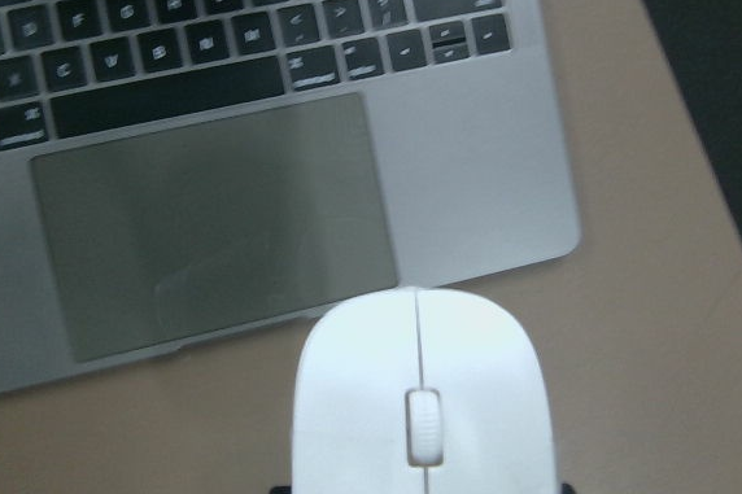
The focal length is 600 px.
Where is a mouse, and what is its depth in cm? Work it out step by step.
Location: (422, 397)
Edges: (295, 390), (545, 390)
Size in pixels = 545 − 295 = 250 px
Physical size ≈ 5.3 cm
Distance = focal length × physical size / size in pixels = 600 × 5.3 / 250 = 12.7 cm
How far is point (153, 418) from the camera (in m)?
0.26
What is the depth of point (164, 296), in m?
0.25
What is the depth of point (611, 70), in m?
0.28
